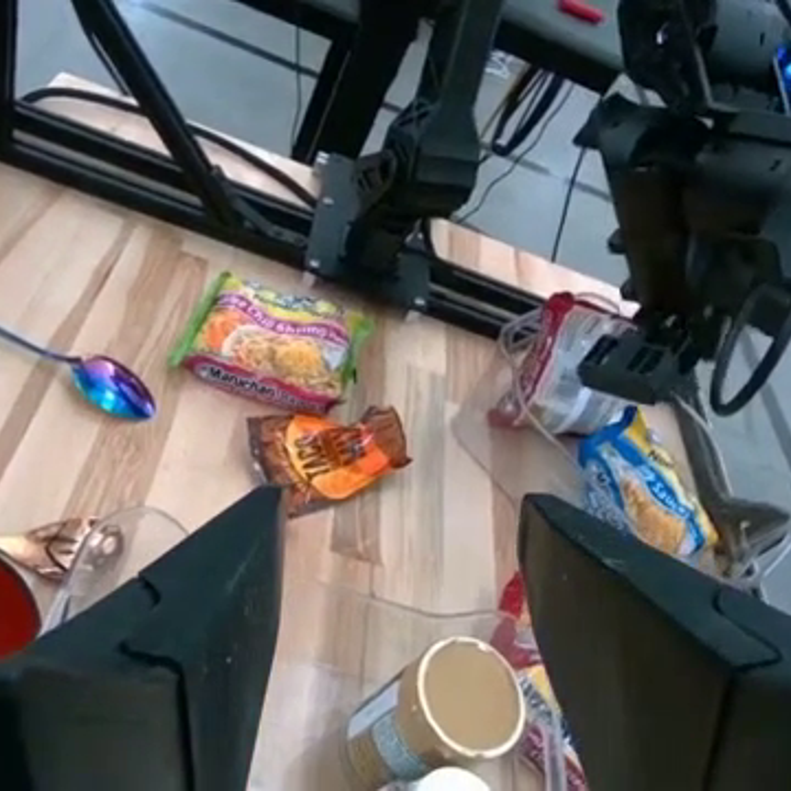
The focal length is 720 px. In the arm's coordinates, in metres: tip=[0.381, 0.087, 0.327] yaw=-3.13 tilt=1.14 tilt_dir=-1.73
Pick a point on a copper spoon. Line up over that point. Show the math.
Copper spoon: pixel (42, 550)
Spot straight below the gripper: below the image
Error right in the image ≈ -0.081 m
Error up in the image ≈ 0.161 m
Image right, in the arm's axes = (cos(yaw), sin(yaw)) = (cos(-3.13), sin(-3.13)) = (-1.000, -0.012)
Image up, in the arm's axes = (-sin(yaw), cos(yaw)) = (0.012, -1.000)
Move = error right × image right + error up × image up = -0.081 × (-1.000, -0.012) + 0.161 × (0.012, -1.000) = (0.083, -0.160) m
Target = tip + move = (0.381, 0.087) + (0.083, -0.160) = (0.464, -0.073) m
Distance to move = √(0.083² + (-0.160)²) = 0.180 m
Lined up before the move (within 0.02 m)? 0.180 ≥ 0.02, so no
